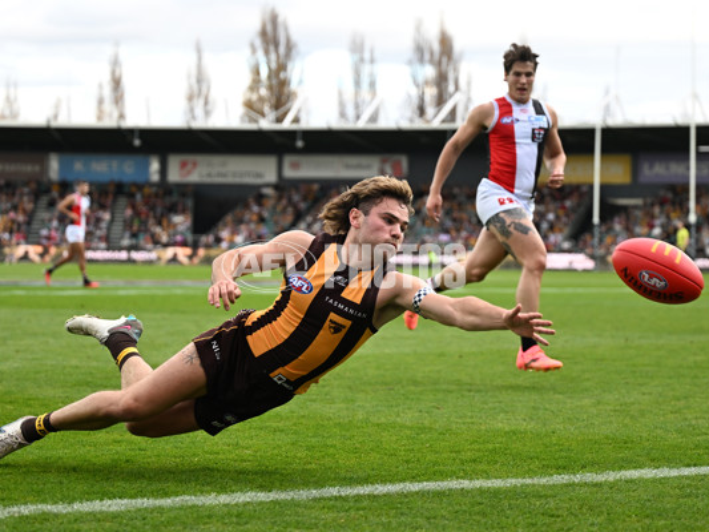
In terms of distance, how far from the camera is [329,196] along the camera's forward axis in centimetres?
5330

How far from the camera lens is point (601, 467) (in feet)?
16.2

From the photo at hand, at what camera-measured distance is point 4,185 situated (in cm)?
5434

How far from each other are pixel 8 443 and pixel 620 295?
18.9m

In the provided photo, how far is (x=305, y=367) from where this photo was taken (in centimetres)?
463

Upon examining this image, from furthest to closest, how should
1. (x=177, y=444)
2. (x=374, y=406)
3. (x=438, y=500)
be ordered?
(x=374, y=406) > (x=177, y=444) > (x=438, y=500)

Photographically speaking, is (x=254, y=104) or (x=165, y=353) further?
(x=254, y=104)

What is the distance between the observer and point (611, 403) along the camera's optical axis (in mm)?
7137

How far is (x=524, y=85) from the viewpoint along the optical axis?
28.4 feet

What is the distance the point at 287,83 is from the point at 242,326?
55226 mm

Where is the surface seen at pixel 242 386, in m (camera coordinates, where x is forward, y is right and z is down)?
(4.67, -0.52, 0.56)

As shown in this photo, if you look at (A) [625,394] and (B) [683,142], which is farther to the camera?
(B) [683,142]

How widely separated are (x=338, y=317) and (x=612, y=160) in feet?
160

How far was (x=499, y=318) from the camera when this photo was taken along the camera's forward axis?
4.10m

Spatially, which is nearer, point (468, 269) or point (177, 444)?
point (177, 444)

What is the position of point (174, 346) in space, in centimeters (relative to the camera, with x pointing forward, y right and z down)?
(1066, -192, 86)

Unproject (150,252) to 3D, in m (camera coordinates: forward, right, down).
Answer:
(46.61, -9.53, -0.65)

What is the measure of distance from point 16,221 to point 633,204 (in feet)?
104

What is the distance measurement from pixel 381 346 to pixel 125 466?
21.4ft

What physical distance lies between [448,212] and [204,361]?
47.8 m

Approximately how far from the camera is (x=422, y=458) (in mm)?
5163

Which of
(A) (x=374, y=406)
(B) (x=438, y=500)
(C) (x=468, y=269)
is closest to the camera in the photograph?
(B) (x=438, y=500)

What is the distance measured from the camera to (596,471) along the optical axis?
15.9 feet
